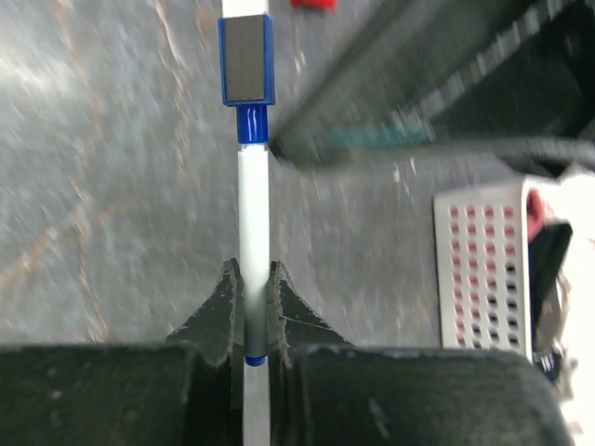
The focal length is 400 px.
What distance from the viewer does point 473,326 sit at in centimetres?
36.6

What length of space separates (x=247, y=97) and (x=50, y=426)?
9.3 cm

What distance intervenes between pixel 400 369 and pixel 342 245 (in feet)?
0.92

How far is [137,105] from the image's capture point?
0.21 meters

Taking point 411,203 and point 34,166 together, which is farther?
point 411,203

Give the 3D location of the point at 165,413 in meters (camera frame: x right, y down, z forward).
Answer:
(-0.010, 0.015, 0.031)

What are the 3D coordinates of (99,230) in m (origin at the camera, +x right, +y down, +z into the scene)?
(-0.105, 0.004, 0.204)

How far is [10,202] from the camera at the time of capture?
0.18 m

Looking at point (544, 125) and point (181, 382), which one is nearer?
point (181, 382)

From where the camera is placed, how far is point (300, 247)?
11.36 inches

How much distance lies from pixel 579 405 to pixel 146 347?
0.48 m

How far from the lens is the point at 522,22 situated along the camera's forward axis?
0.377 ft

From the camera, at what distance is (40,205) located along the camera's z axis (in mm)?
186

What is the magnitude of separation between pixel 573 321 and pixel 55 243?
0.40 metres

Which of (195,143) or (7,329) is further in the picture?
(195,143)

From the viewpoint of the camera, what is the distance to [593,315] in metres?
0.37

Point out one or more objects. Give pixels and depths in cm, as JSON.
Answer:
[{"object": "blue cap", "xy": [252, 124], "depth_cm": 11.2}, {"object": "pen", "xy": [251, 214], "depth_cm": 11.9}]

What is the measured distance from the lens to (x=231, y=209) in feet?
0.83
